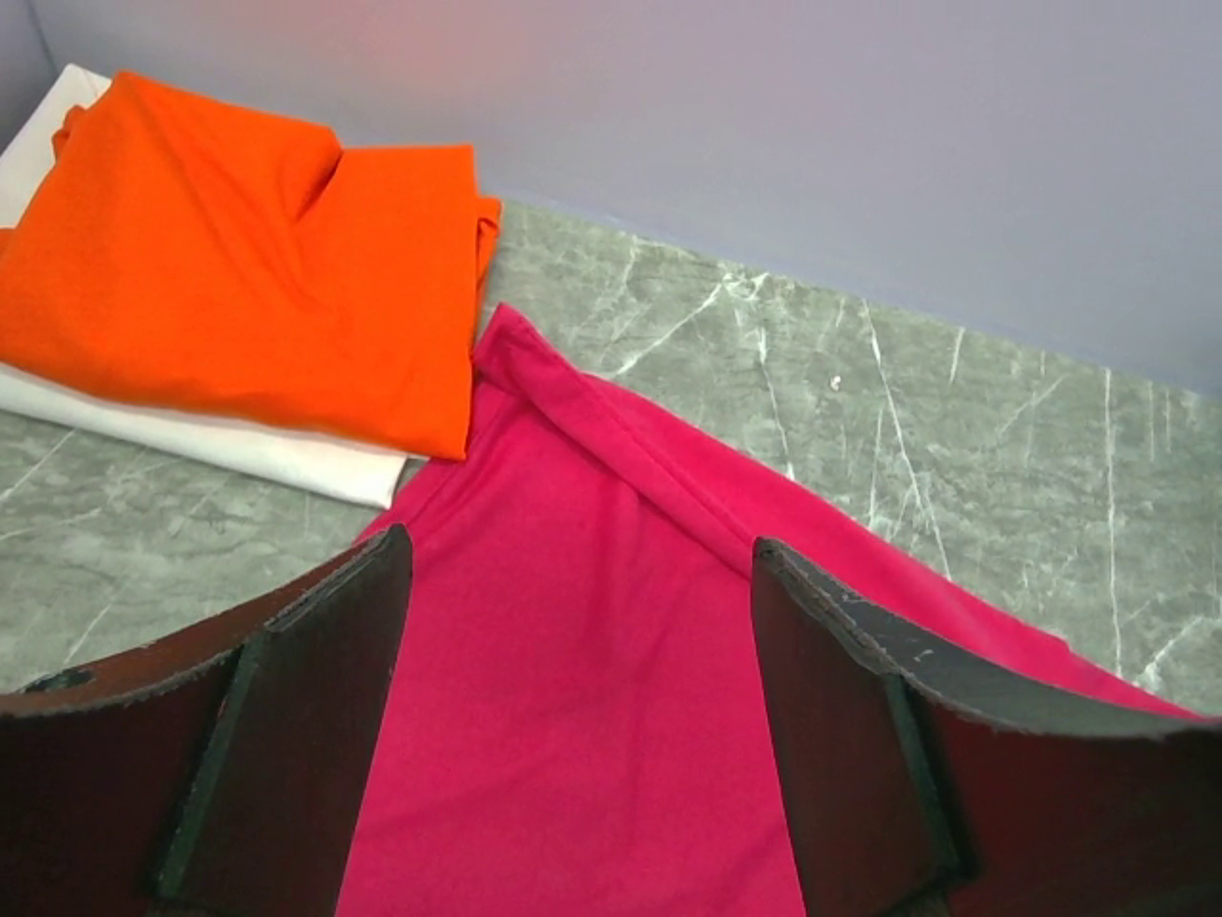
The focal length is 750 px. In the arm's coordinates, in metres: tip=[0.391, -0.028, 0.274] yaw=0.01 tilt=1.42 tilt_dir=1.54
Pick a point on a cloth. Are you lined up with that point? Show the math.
Cloth: pixel (210, 258)
Spot straight below the gripper: (445, 753)
Error right in the picture ~ -0.157 m
Error up in the picture ~ 0.227 m
Picture right, in the arm's axes = (cos(yaw), sin(yaw)) = (cos(0.01), sin(0.01)) = (1.000, 0.010)
Picture up, in the arm's axes = (-sin(yaw), cos(yaw)) = (-0.010, 1.000)
Move = error right * picture right + error up * picture up = -0.157 * (1.000, 0.010) + 0.227 * (-0.010, 1.000) = (-0.159, 0.225) m
New position = tip + move = (0.391, -0.028) + (-0.159, 0.225) = (0.232, 0.197) m
Distance to move = sqrt((-0.159)**2 + 0.225**2) = 0.276 m
Lined up (within 0.02 m)? 0.276 >= 0.02, so no
